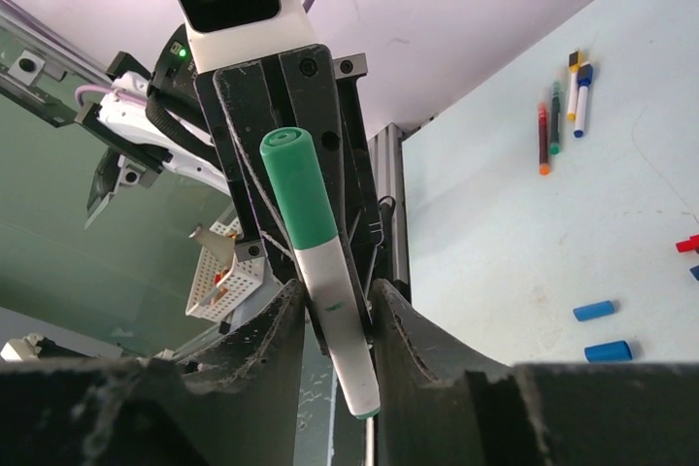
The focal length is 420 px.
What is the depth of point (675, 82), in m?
0.421
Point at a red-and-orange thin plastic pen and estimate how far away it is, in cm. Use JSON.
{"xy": [543, 109], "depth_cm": 53.5}
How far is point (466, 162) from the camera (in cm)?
61.2
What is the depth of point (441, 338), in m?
0.089
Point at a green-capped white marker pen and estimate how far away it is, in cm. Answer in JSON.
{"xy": [288, 149], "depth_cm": 9.3}
